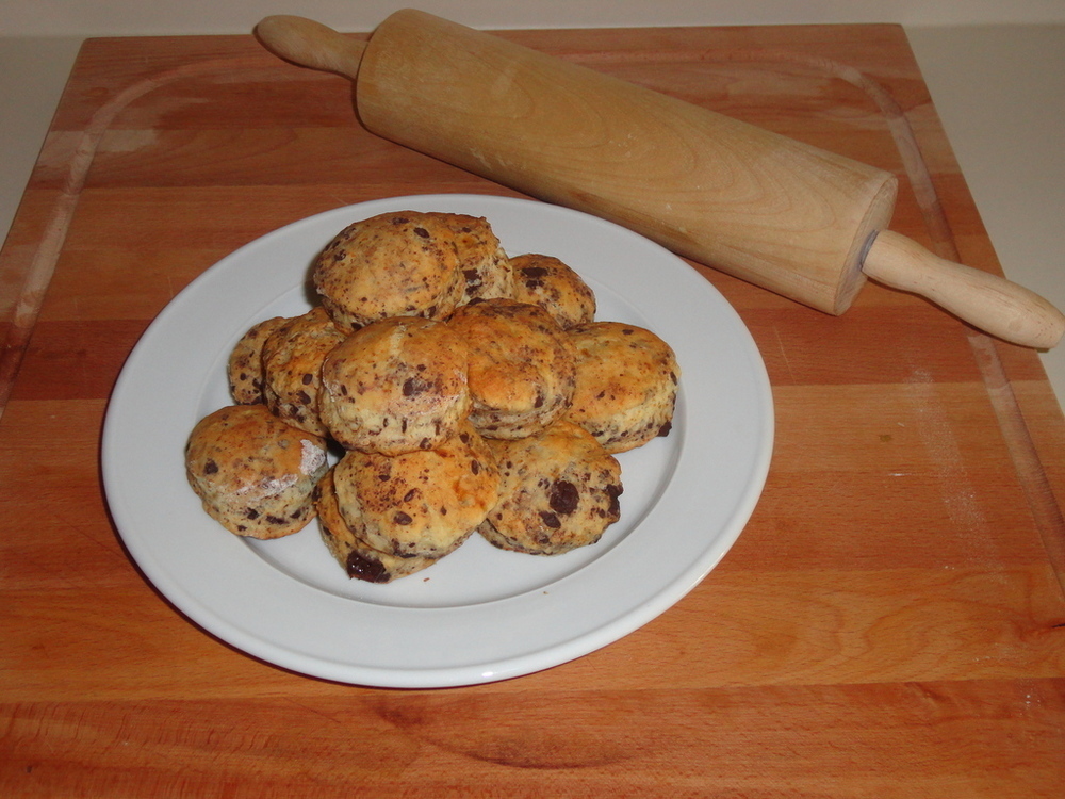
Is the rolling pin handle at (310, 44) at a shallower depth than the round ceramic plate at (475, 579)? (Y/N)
N
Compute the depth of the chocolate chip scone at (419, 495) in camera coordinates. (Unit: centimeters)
44.7
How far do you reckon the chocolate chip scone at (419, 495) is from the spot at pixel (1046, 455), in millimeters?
306
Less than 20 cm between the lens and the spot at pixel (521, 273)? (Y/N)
N
